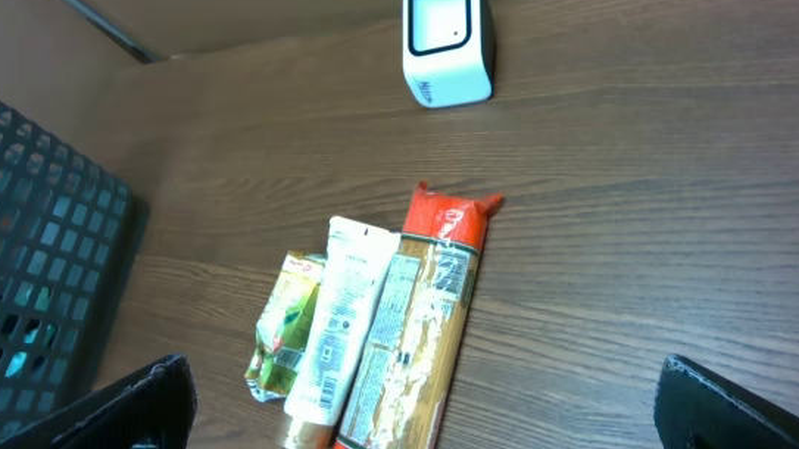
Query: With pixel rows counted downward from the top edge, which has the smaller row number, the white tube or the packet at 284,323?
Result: the white tube
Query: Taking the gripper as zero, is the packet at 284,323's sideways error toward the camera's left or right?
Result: left
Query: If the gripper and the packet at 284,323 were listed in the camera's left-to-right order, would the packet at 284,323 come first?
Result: yes
